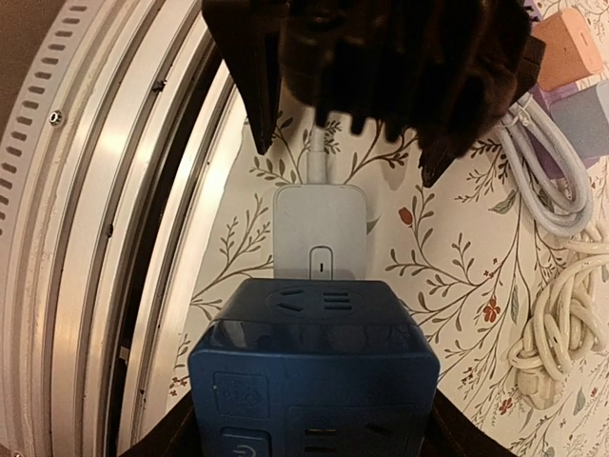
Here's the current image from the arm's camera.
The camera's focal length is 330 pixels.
- How far does the surface at <483, 248> lie from the point of view of this shot?
- roughly 18.7 cm
- Is the camera closer to the surface at <501, 294> than to the surface at <571, 129>? Answer yes or no.
- no
- depth of the surface at <203, 163>
- roughly 17.8 cm
- How far is the surface at <181, 160> away from the surface at <449, 308>?
- roughly 18.6 cm
